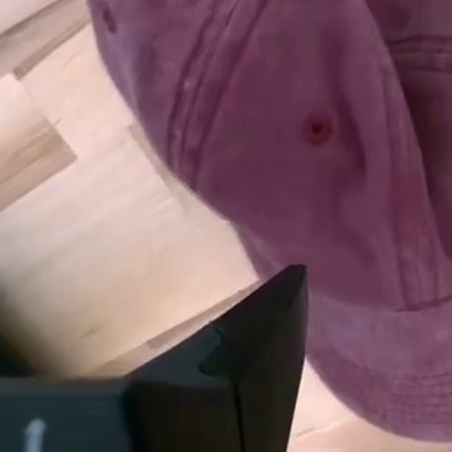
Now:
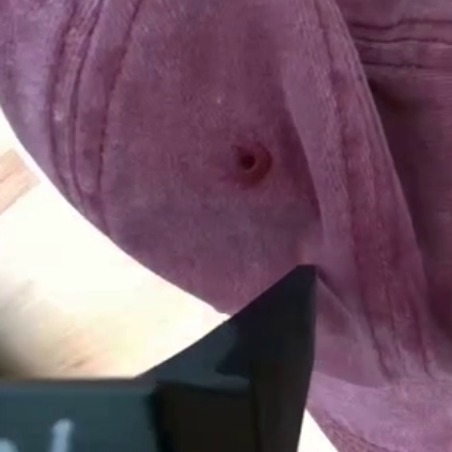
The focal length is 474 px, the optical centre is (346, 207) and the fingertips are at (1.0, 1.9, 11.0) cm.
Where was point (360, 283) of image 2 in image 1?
[394, 215]
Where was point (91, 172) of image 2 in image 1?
[200, 130]
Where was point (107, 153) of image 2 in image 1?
[218, 116]
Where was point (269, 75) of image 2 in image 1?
[335, 66]
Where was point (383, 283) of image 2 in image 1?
[410, 216]
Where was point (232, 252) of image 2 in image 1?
[291, 198]
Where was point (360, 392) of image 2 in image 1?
[370, 323]
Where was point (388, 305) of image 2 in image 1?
[414, 232]
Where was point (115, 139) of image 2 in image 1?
[227, 105]
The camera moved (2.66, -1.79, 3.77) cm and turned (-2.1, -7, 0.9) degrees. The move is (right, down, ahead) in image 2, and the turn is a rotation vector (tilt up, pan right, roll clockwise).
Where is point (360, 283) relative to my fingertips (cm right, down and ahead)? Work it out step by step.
In image 1: (394, 215)
Lens distortion: small
Corrected for the turn = (394, 215) rotated by (2.1, 7, -0.9) degrees = (454, 196)
Parallax in x = 454 - 360 = 94 px
Pixels from centre = 454 - 346 = 108 px
Depth = (focal length * move right - pixels from centre * move ahead) / parallax = (474 * 2.66 - 108 * 3.77) / 94 = (1260.84 - 407.16) / 94 = 853.68 / 94 = 9.1 cm
Right of the camera = (x - centre x) * depth / focal length = (360 - 346) * 9.1 / 474 = 0.3 cm
Down from the camera = (y - centre y) * depth / focal length = (283 - 207) * 9.1 / 474 = 1.5 cm
From the fingertips = (right, down, depth) - fingertips = (0.3, 1.5, 9.1) - (1.0, 1.9, 11.0) = (-0.7, -0.4, -1.9) cm
Between the fingers? maybe
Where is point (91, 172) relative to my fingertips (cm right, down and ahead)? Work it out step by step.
In image 1: (200, 130)
Lens distortion: small
Corrected for the turn = (200, 130) rotated by (2.1, 7, -0.9) degrees = (259, 116)
Parallax in x = 259 - 91 = 168 px
Pixels from centre = 259 - 346 = -87 px
Depth = (focal length * move right - pixels from centre * move ahead) / parallax = (474 * 2.66 - (-87) * 3.77) / 168 = (1260.84 - (-327.99)) / 168 = 1588.83 / 168 = 9.5 cm
Right of the camera = (x - centre x) * depth / focal length = (91 - 346) * 9.5 / 474 = -5.1 cm
Down from the camera = (y - centre y) * depth / focal length = (172 - 207) * 9.5 / 474 = -0.7 cm
From the fingertips = (right, down, depth) - fingertips = (-5.1, -0.7, 9.5) - (1.0, 1.9, 11.0) = (-6.1, -2.6, -1.5) cm
Between the fingers? no
